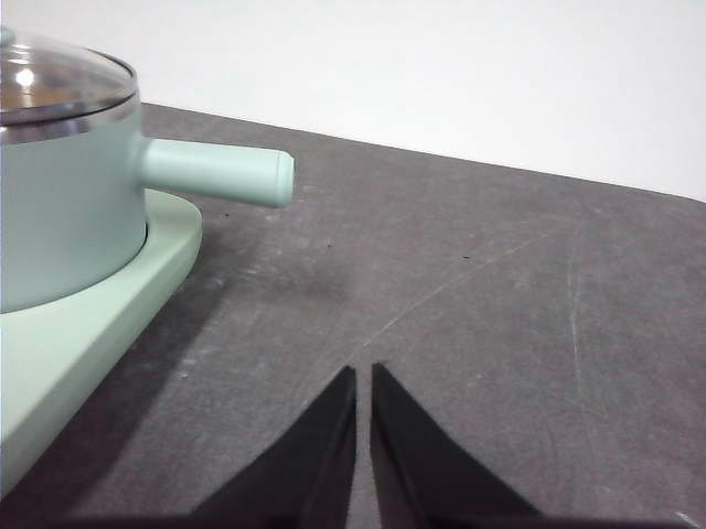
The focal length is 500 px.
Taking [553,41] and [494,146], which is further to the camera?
[494,146]

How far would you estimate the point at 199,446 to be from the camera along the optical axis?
0.252 meters

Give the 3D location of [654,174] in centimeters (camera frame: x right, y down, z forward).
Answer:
(41.2, -12.4, 70.4)

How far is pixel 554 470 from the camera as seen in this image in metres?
0.272

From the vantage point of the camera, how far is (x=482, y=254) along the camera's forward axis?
0.477 m

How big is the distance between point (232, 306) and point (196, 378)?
7.1 cm

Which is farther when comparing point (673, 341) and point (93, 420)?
point (673, 341)

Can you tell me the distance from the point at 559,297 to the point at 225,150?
30.6cm

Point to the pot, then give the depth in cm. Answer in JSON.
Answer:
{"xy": [66, 209], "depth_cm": 23.0}

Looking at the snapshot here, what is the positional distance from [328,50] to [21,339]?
568 millimetres

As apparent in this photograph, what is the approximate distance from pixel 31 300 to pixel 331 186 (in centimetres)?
36.8

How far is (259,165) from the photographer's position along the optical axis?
0.263 meters

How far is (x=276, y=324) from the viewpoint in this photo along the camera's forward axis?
1.123ft

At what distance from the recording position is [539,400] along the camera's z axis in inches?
12.48

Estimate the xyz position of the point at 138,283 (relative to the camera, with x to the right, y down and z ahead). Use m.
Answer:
(-0.119, 0.011, 0.267)

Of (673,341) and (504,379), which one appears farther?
(673,341)

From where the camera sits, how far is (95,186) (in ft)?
0.783

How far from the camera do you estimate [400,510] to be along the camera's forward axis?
0.083 metres
